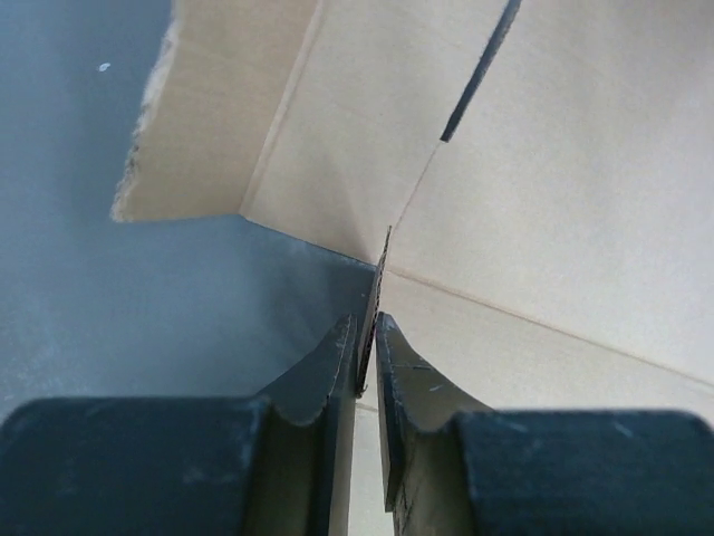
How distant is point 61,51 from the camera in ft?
0.51

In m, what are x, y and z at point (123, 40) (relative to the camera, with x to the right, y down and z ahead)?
(-0.089, -0.085, 0.161)

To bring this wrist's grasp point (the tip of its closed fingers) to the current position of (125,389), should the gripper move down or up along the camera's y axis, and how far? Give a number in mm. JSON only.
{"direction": "down", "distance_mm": 25}

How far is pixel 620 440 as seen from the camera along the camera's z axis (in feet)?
0.10

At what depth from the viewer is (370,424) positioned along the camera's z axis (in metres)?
0.19

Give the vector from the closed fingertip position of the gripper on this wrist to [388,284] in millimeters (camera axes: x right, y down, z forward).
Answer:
(10, -13, 38)

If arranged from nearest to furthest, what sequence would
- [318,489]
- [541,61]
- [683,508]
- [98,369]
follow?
[683,508], [318,489], [98,369], [541,61]

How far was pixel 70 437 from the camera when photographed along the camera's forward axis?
33mm

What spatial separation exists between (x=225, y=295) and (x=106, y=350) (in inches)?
1.79

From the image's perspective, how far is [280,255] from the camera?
178 mm

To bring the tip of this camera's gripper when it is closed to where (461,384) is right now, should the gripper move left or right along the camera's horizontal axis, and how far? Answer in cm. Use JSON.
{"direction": "right", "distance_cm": 4.5}

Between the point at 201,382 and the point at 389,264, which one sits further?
the point at 389,264

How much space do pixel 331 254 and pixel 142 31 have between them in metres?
0.11

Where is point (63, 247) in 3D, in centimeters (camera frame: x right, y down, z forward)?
(-10.5, -0.8, 15.2)

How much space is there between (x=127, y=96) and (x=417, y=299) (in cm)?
13.9

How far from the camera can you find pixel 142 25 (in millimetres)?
164

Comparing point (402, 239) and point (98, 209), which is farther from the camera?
point (402, 239)

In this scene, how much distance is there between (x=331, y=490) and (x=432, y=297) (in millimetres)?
128

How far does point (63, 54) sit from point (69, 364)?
110 mm

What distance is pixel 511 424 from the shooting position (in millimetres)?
33

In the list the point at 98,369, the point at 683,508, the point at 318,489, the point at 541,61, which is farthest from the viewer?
the point at 541,61

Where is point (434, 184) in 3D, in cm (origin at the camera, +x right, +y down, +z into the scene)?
(3.1, -3.6, 18.7)

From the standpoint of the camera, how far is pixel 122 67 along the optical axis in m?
0.16

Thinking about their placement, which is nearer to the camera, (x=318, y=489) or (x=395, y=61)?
(x=318, y=489)

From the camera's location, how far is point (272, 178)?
171 mm

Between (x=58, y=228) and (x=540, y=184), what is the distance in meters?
0.19

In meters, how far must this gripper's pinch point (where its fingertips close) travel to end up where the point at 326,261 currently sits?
0.04
